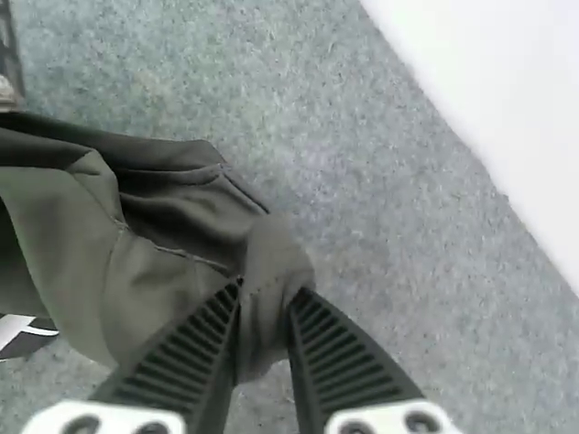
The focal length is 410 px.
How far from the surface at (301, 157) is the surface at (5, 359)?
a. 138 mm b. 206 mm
b.
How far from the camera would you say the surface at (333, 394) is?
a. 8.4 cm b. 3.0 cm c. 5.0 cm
a.
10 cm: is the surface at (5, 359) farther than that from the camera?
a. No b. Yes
b.
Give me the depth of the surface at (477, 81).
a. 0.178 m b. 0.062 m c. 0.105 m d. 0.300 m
d.
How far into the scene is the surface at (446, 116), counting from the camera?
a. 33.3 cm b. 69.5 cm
a.
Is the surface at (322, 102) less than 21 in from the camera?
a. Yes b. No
a.
